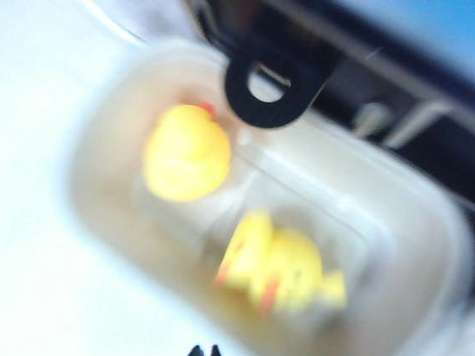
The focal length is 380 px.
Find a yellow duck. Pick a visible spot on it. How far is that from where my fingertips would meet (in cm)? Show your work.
Where the fingertips would meet: at (208, 350), depth ≈ 9.6 cm
Yellow duck: at (186, 156), depth ≈ 19.0 cm
Forward = object depth - fingertip depth = 19.0 - 9.6 = 9.4 cm
Right of the fingertips ≈ -2.0 cm
Down from the fingertips ≈ -5.9 cm
Straight-line distance = √(forward² + right² + down²) = √(9.4² + (-2.0)² + (-5.9)²) = 11.3 cm
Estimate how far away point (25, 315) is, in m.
0.23
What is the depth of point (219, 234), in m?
0.22
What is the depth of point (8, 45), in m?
0.24
